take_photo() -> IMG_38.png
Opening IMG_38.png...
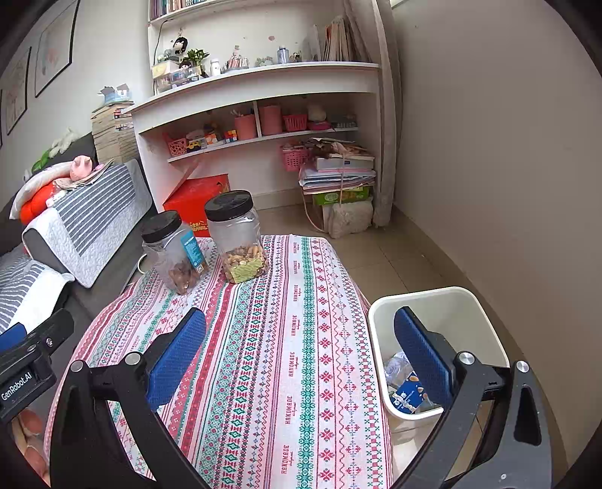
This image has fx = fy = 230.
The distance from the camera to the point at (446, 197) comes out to 68.7 cm.
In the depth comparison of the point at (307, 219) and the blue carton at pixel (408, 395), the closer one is the blue carton at pixel (408, 395).
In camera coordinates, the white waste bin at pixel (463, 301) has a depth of 37.0 cm.
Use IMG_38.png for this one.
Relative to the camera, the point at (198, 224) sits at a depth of 98.2 cm.
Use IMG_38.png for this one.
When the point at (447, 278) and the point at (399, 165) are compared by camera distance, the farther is the point at (399, 165).
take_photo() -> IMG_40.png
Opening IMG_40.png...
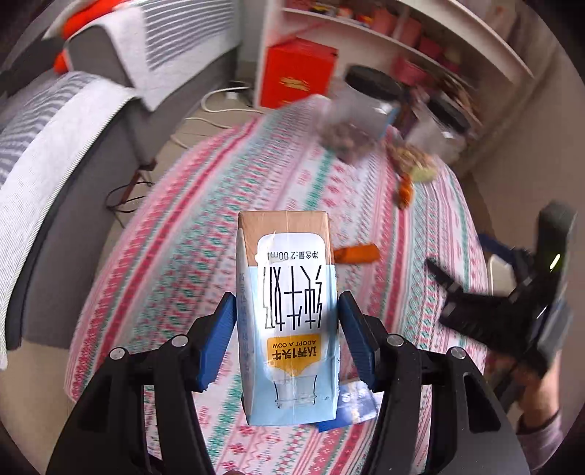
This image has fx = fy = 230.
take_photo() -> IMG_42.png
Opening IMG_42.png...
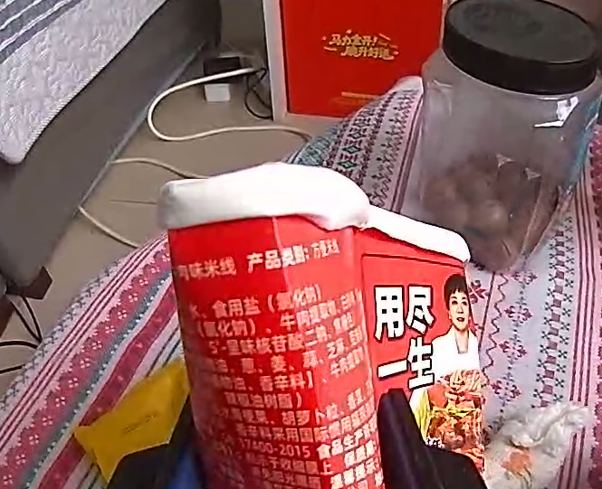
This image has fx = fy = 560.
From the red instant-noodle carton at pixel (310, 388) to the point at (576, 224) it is 37.5 cm.
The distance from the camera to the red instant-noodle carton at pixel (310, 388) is 8.5 cm.
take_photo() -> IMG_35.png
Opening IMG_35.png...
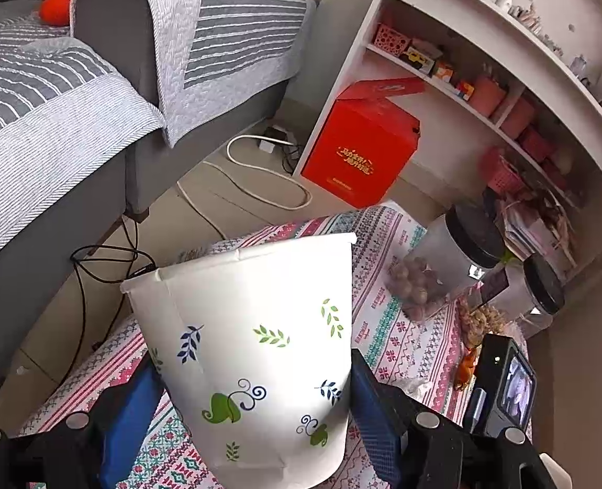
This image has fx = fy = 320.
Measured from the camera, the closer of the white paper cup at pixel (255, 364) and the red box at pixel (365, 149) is the white paper cup.
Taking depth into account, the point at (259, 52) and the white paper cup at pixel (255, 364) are 82.4 cm apart.
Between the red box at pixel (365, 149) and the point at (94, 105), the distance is 73.3 cm.
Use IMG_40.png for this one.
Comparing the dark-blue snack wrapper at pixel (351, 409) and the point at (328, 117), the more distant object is the point at (328, 117).
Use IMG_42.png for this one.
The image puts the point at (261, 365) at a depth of 8.7 cm.
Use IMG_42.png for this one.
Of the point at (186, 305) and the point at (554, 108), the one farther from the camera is the point at (554, 108).
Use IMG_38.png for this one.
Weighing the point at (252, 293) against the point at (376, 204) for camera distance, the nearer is the point at (252, 293).
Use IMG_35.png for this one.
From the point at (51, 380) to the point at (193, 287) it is 55.1 cm.
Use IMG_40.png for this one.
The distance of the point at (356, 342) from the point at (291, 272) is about 4.5 cm.
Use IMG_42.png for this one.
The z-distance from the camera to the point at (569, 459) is 26.8 cm.
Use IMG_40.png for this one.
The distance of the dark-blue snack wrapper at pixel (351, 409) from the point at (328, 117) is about 42.0 cm.
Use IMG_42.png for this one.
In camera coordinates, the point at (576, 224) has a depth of 39.2 cm.
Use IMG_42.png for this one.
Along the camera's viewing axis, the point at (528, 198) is 32.7 cm out.
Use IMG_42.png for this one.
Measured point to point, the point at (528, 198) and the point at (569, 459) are 15.9 cm apart.
